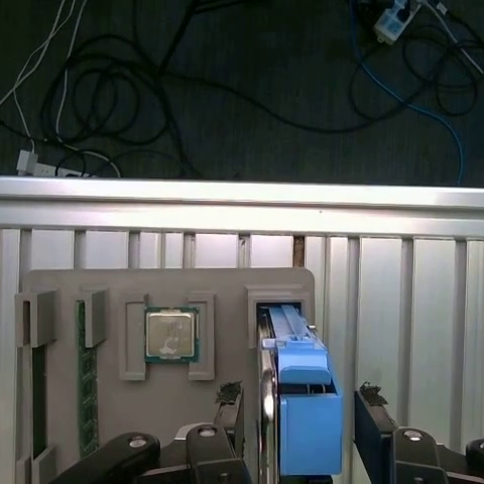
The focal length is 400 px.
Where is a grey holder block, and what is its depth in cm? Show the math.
Location: (202, 370)
Opposite edges: (201, 291), (202, 379)
Apparent size = √((202 - 201)² + (379 - 291)²) = 88 px
Real size ≈ 5.9 cm
Depth = focal length · real size / apparent size = 400 · 5.9 / 88 = 26.8 cm
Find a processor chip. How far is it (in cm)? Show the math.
Location: (170, 327)
Opposite edges: (145, 334), (196, 334)
Apparent size = 196 - 145 = 51 px
Real size ≈ 3.4 cm
Depth = focal length · real size / apparent size = 400 · 3.4 / 51 = 26.7 cm
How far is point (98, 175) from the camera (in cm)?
115.0
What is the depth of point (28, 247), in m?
0.290
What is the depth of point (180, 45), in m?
1.113
